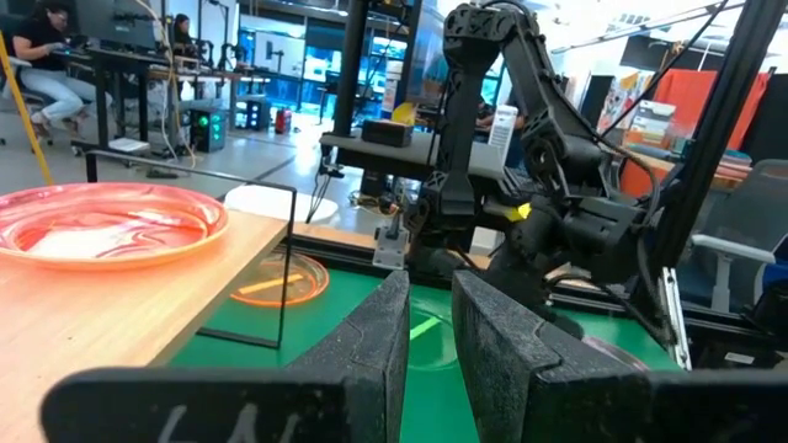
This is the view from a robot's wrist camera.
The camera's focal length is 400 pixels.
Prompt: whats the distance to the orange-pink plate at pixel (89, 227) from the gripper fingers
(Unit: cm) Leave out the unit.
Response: 29.7

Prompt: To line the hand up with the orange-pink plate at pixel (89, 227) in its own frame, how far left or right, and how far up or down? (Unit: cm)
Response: left by 23.7, down by 4.4

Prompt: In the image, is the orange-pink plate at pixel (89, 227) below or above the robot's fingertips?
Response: above

